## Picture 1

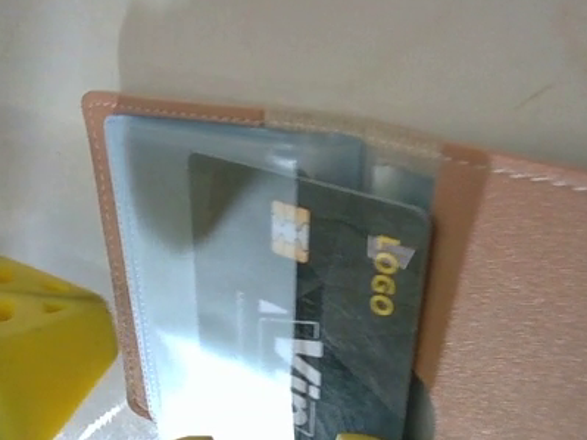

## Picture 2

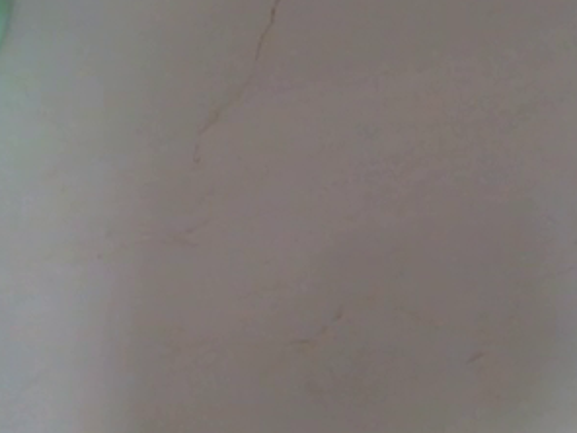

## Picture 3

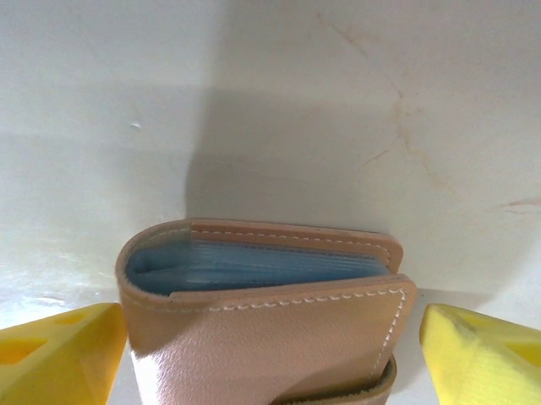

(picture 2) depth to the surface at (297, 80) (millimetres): 240
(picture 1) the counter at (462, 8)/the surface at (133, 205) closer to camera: counter at (462, 8)
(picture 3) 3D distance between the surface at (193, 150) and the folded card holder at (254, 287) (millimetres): 36
